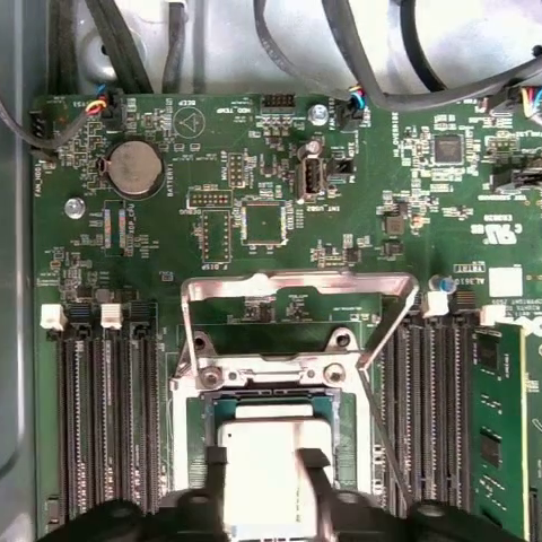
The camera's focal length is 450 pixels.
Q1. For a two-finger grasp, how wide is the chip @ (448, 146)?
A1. approximately 11 millimetres

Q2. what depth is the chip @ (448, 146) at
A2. approximately 176 millimetres

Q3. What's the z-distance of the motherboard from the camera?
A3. approximately 173 millimetres

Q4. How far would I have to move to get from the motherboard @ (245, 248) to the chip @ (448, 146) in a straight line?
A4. approximately 91 millimetres

